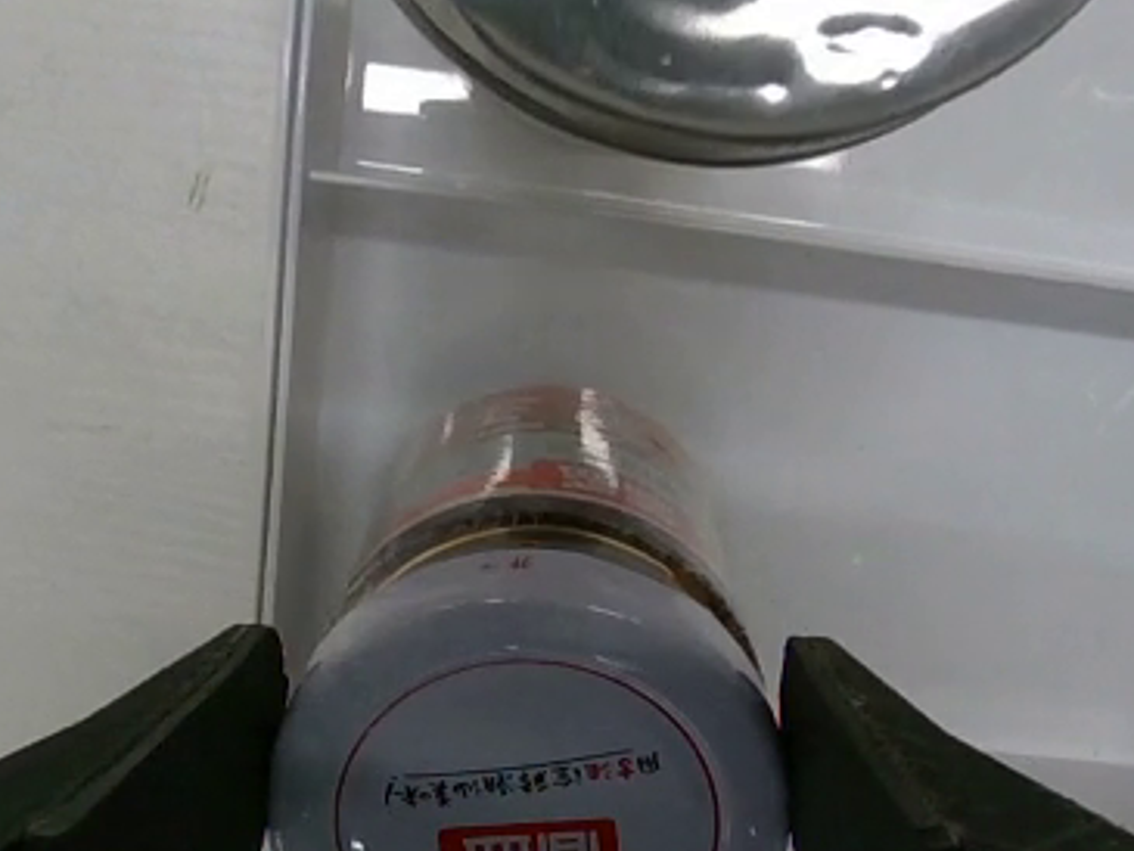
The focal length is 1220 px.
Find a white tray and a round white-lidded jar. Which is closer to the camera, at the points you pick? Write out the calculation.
White tray: at (1008, 364), depth ≈ 23.6 cm
Round white-lidded jar: at (529, 824), depth ≈ 13.8 cm
Compare the depths: 13.8 < 23.6
Closer: round white-lidded jar
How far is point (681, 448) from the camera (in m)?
0.229
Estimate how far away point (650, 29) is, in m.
0.074
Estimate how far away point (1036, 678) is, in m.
0.255
